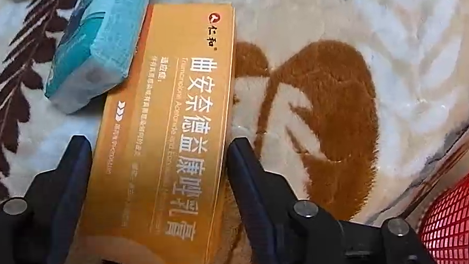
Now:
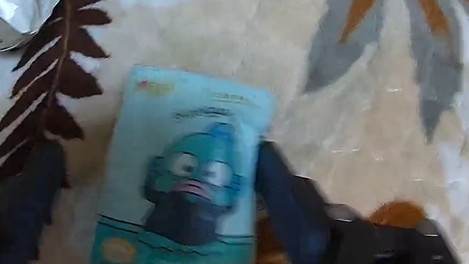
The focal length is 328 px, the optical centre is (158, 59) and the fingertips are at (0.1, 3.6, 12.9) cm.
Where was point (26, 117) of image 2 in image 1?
[34, 28]
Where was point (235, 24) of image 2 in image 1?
out of view
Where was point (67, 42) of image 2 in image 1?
out of view
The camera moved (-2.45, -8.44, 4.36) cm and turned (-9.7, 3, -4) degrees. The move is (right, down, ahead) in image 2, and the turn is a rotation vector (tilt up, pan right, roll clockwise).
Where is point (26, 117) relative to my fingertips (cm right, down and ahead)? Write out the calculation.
In image 1: (34, 28)
Lens distortion: significant, but it mostly cancels in the depth
Corrected for the turn = (34, 28) rotated by (9.7, -3, 4) degrees = (14, -41)
Shift in y = -41 - 117 = -158 px
Pixels from centre = -41 - 59 = -100 px
Depth = (focal length * move down - pixels from centre * move ahead) / shift = (328 * (-8.44) - (-100) * 4.36) / (-158) = (-2768.32 - (-436)) / (-158) = -2332.32 / (-158) = 14.8 cm
Right of the camera ≈ -6.3 cm
Down from the camera ≈ 2.8 cm
From the fingertips = (right, down, depth) - fingertips = (-6.3, 2.8, 14.8) - (0.1, 3.6, 12.9) = (-6.4, -0.8, 1.9) cm
Between the fingers? no
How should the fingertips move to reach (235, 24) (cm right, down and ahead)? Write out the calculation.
In image 1: out of view, so can't triangulate
Depth ≈ 14.3 cm
Right of the camera ≈ 3.5 cm
Down from the camera ≈ -1.6 cm
From the fingertips = (right, down, depth) - fingertips = (3.5, -1.6, 14.3) - (0.1, 3.6, 12.9) = (3.4, -5.2, 1.4) cm
Between the fingers? no
